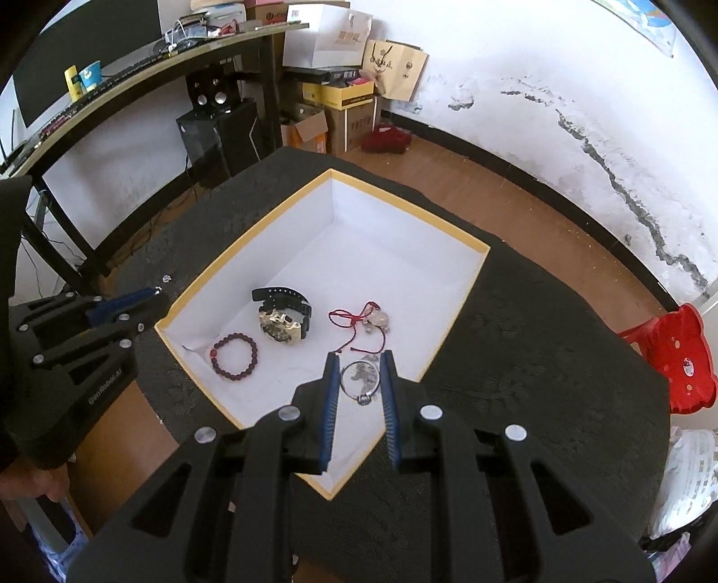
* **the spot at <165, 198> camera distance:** 1.087 m
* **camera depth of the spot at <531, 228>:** 1.163 m
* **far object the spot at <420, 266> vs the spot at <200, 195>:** the spot at <200, 195>
